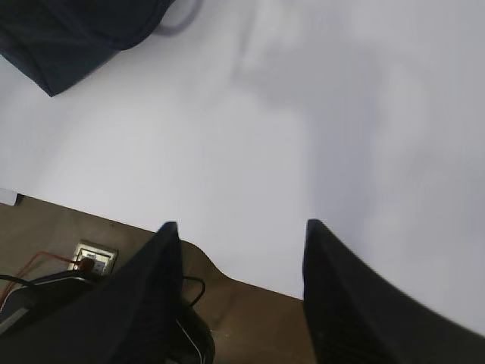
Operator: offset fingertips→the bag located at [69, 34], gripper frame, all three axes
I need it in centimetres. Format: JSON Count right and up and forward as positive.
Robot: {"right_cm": -17.6, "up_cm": 3.8, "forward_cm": 32.8}
